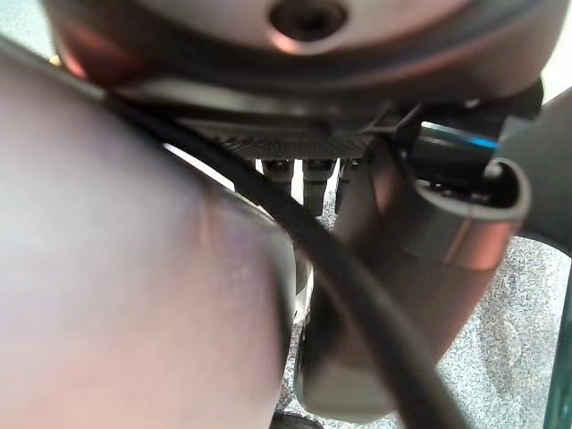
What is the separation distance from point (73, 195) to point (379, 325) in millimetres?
55

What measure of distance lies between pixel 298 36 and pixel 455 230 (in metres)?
0.04

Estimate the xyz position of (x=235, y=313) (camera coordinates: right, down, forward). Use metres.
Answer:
(-0.016, 0.021, 0.067)

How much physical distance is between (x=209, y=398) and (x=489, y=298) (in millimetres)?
616

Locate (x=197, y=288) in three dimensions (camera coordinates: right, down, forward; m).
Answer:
(-0.022, 0.013, 0.058)

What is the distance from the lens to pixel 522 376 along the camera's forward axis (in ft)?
1.72

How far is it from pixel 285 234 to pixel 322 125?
38 millimetres

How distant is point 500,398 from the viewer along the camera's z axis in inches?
20.23

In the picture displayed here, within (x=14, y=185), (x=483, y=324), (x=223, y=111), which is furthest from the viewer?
(x=483, y=324)

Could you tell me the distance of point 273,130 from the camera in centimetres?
6.4

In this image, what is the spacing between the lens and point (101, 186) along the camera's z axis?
0.146 feet

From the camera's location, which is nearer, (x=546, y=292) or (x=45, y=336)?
(x=45, y=336)

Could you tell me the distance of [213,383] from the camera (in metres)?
0.06

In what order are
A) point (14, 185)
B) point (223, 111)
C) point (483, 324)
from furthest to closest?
1. point (483, 324)
2. point (223, 111)
3. point (14, 185)

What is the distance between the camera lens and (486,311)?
0.53 meters

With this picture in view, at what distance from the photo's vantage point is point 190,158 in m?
0.06

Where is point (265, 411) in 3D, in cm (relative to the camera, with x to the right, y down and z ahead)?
(-1.1, 5.4, 8.1)

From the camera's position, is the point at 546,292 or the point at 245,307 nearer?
the point at 245,307

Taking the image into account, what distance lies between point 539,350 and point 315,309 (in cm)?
67.5

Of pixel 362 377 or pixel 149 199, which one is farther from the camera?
pixel 362 377

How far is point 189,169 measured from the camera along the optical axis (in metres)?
0.06

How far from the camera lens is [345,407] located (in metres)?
0.09
